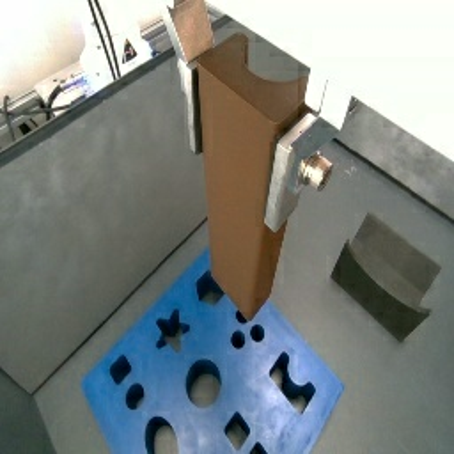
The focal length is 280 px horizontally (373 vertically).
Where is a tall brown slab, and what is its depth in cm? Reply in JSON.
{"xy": [242, 169], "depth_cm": 14.2}
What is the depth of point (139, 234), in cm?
44.6
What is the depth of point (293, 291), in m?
0.444
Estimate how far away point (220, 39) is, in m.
0.510
